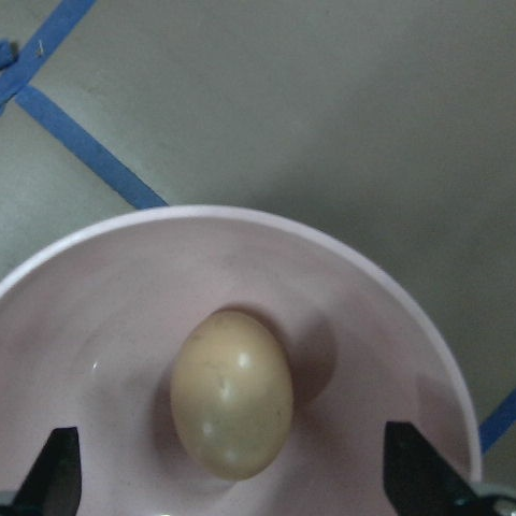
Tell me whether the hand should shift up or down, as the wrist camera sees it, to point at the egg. Up.
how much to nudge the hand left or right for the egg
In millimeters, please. 1 millimeter right.
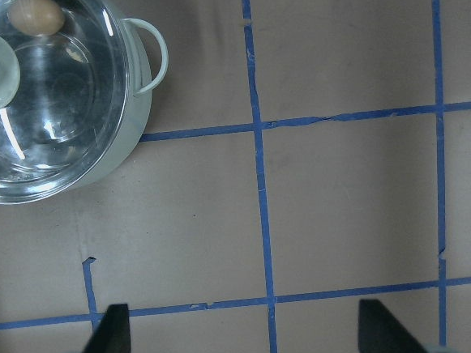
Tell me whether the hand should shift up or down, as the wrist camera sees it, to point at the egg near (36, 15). Up.
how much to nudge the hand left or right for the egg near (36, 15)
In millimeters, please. 201 millimeters left.
